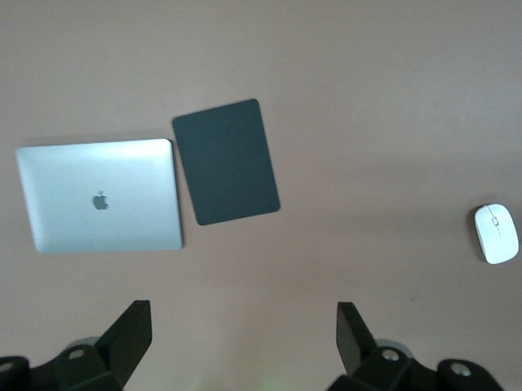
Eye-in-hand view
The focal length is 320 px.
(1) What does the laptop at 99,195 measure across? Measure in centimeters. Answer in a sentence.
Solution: The span of the laptop at 99,195 from edge to edge is 21.1 cm.
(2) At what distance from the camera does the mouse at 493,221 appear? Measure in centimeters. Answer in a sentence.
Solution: The mouse at 493,221 lies at roughly 54.7 cm from the camera.
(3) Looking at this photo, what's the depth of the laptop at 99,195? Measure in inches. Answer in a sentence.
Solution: Relative to the camera, the laptop at 99,195 sits at a depth of 23.8 in.
